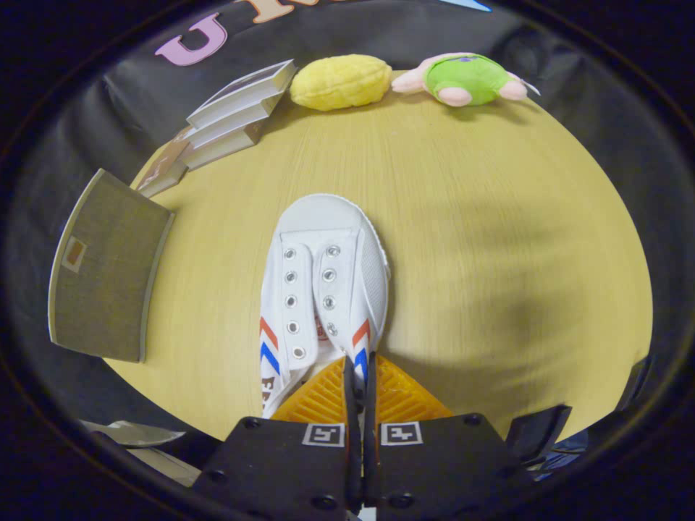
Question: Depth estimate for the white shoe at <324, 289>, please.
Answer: Depth: 155 mm.

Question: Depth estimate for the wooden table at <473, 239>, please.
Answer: Depth: 195 mm.

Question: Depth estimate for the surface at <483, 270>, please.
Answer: Depth: 182 mm.

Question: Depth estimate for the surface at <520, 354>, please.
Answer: Depth: 145 mm.

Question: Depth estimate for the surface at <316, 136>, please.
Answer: Depth: 305 mm.

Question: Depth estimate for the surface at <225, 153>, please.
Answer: Depth: 343 mm.

